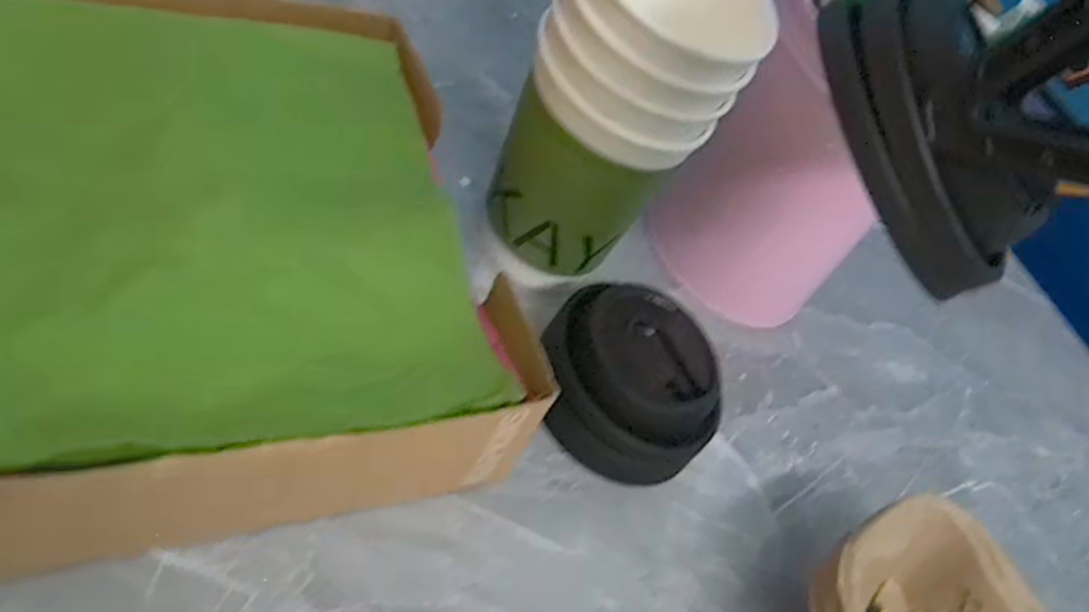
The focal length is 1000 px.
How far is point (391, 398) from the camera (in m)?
0.357
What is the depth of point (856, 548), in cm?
40.3
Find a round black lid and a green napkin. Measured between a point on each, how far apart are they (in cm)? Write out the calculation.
Round black lid: pixel (635, 415), depth: about 43.3 cm
Green napkin: pixel (168, 242), depth: about 35.1 cm
Gap in the image plane: about 17.4 cm
Depth gap = 43.3 - 35.1 = 8.2 cm
Distance = sqrt(gap in the image plane^2 + depth gap^2) = sqrt(17.4^2 + 8.2^2) = 19.2 cm
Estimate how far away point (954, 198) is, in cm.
26.8
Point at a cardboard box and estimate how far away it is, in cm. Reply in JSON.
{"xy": [0, 526], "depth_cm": 28.7}
